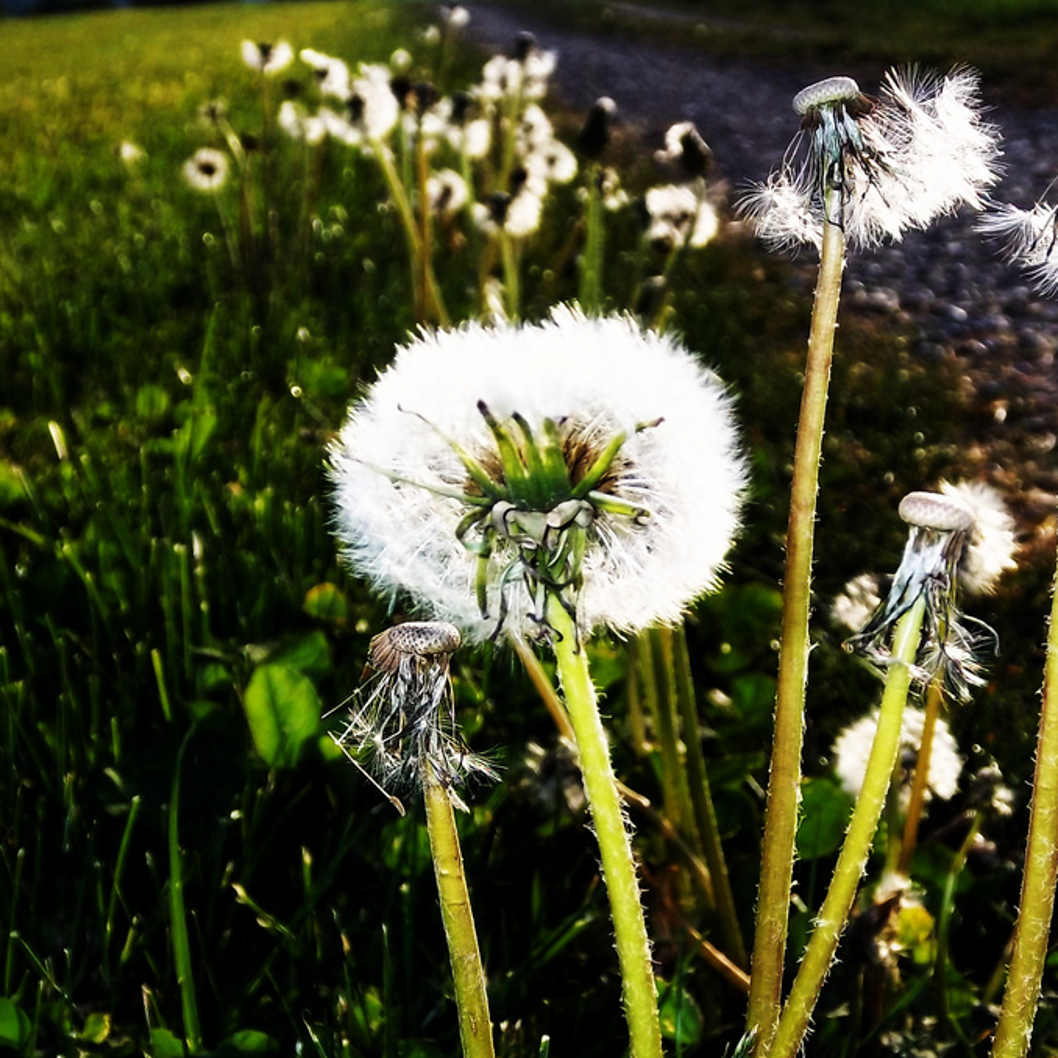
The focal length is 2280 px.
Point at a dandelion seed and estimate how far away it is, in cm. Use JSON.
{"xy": [540, 476], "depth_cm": 25.8}
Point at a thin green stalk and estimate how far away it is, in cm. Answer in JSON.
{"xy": [1015, 1005], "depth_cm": 27.1}
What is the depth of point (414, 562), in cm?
28.9
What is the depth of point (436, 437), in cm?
27.3
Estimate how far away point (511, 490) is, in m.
0.259
